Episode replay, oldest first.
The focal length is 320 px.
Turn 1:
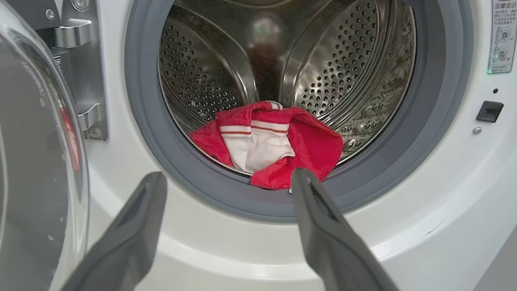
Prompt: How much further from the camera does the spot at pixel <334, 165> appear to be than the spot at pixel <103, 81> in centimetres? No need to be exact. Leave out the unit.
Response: 14

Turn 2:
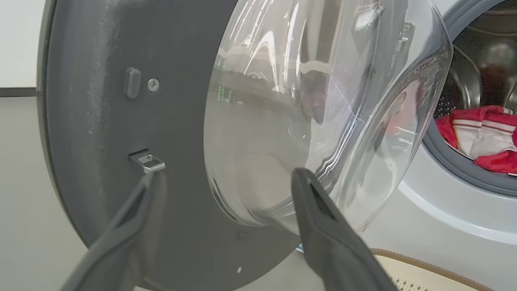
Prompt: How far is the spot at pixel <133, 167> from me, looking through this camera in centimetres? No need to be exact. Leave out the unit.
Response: 16

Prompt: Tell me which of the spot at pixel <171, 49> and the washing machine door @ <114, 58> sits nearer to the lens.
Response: washing machine door @ <114, 58>

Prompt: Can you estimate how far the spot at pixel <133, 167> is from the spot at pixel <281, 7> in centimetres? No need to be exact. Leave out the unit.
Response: 13

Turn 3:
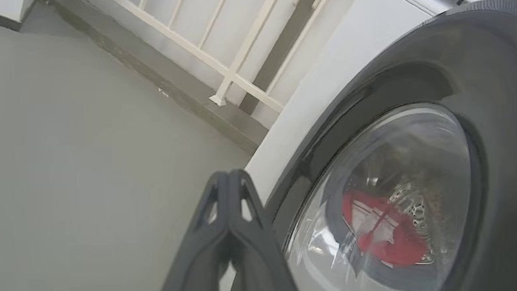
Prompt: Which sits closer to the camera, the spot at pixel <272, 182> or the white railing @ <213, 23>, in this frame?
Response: spot at pixel <272, 182>

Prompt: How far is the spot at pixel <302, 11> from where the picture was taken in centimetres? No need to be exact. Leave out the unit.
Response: 116

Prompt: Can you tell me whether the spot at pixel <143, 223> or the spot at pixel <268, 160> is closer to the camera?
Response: spot at pixel <268, 160>

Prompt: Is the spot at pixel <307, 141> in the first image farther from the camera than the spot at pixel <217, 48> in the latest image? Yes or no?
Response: no

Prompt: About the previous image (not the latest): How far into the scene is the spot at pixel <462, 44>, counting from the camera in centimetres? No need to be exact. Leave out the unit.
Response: 68

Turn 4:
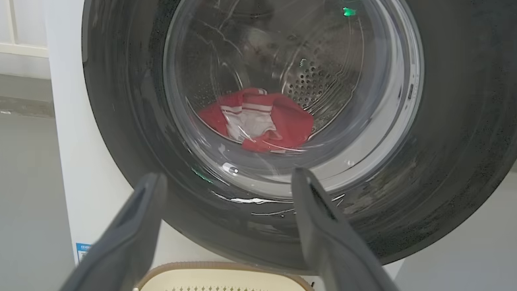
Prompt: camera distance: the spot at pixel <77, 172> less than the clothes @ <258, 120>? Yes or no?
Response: yes

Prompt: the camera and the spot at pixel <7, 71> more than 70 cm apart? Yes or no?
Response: yes

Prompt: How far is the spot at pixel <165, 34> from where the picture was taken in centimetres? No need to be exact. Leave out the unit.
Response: 36

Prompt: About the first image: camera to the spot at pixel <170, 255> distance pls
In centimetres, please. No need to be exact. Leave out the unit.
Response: 36

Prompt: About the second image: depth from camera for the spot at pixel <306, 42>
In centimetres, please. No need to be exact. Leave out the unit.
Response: 20

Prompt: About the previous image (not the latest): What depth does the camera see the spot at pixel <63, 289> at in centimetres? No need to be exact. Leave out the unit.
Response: 54

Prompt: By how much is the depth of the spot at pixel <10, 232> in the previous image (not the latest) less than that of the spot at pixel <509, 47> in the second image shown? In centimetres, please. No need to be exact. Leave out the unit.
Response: 11

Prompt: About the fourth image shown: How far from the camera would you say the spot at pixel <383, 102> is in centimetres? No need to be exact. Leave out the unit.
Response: 41

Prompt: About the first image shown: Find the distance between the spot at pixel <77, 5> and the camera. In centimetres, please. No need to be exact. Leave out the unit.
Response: 23

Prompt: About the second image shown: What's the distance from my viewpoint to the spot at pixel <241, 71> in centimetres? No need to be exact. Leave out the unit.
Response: 20

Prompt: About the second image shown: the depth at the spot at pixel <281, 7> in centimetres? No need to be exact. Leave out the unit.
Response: 19

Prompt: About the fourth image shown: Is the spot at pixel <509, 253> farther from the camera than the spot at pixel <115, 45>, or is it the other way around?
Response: spot at pixel <509, 253>

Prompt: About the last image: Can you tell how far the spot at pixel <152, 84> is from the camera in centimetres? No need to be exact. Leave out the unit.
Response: 39

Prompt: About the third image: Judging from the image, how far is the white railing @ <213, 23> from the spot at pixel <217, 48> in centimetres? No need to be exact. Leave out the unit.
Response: 9

